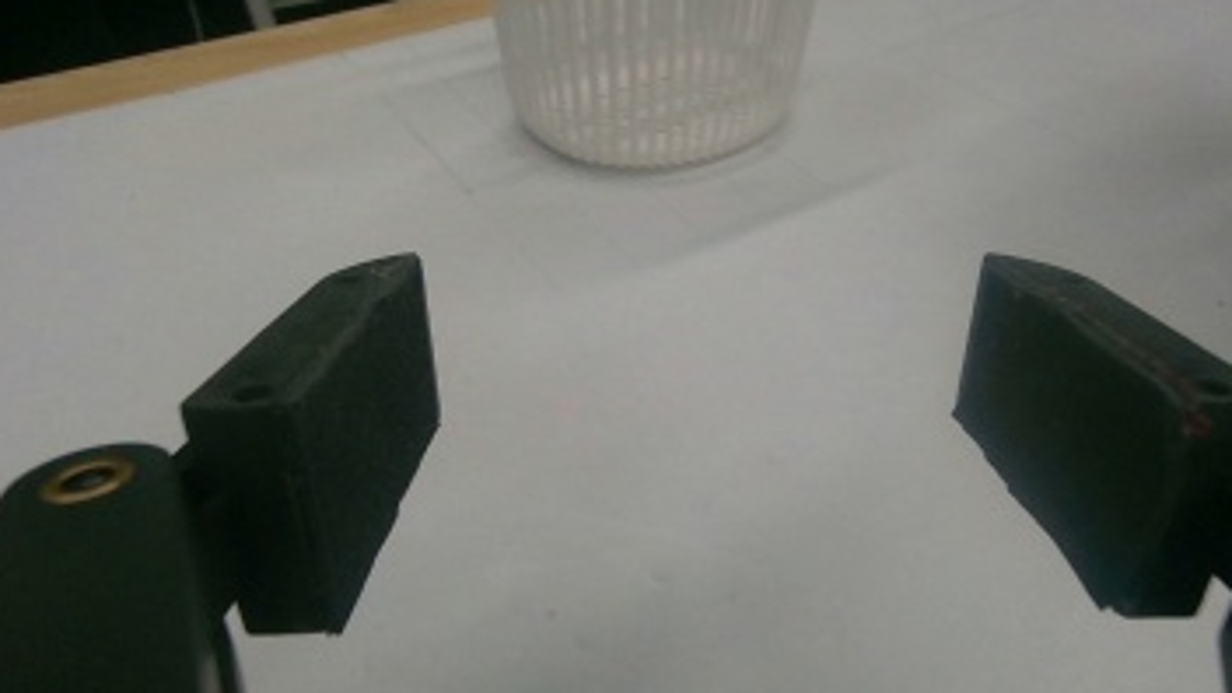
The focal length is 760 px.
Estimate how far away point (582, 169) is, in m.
0.314
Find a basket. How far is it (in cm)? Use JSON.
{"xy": [659, 40], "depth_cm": 27.0}
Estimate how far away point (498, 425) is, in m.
0.220
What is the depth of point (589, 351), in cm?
24.1
